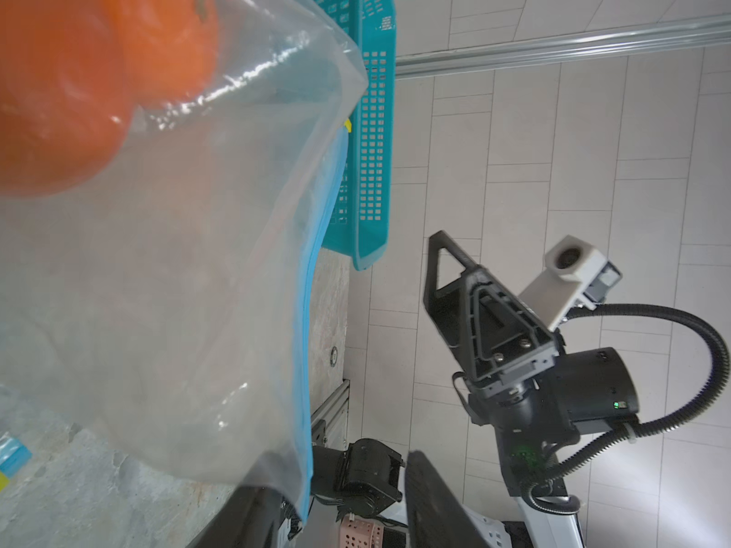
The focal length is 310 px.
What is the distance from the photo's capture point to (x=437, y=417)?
2.436 ft

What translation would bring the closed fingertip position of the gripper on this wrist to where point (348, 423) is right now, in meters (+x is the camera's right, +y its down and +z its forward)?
(-0.040, 0.311, 0.689)

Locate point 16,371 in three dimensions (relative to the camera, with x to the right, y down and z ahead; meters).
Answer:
(-0.165, 0.043, 0.132)

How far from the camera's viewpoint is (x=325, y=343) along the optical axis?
1.811 feet

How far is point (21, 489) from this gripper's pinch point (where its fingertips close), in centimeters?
17.3

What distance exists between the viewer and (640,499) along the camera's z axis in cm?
65.8

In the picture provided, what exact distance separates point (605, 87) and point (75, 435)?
37.99 inches

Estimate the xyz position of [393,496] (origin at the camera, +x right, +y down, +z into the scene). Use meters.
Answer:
(0.036, 0.278, 0.402)

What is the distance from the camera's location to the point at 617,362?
0.948 feet

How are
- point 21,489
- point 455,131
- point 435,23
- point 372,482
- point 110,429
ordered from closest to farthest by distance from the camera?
1. point 21,489
2. point 110,429
3. point 372,482
4. point 435,23
5. point 455,131

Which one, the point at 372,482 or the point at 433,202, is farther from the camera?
the point at 433,202

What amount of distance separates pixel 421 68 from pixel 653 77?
0.47 m

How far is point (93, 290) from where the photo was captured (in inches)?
6.48

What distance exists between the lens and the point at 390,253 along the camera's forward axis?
30.43 inches

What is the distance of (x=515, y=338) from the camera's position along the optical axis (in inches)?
9.22

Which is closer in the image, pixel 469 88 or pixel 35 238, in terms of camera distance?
pixel 35 238

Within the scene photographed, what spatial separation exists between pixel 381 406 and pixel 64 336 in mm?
707

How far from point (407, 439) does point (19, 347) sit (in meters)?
0.76

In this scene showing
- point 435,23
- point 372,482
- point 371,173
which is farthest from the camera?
point 435,23

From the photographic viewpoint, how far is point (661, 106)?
0.67 m

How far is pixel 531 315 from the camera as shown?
235 mm

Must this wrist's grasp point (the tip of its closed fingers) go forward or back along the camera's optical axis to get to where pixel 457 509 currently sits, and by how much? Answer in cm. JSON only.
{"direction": "back", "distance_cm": 2.6}

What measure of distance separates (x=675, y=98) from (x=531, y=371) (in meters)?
0.77

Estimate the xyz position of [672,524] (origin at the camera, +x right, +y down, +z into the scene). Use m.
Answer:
(0.625, 0.478, 0.648)

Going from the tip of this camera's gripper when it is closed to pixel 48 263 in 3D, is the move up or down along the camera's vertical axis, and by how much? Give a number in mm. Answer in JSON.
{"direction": "up", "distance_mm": 58}

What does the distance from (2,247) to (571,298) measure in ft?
1.16

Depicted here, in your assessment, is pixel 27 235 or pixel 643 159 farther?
pixel 643 159
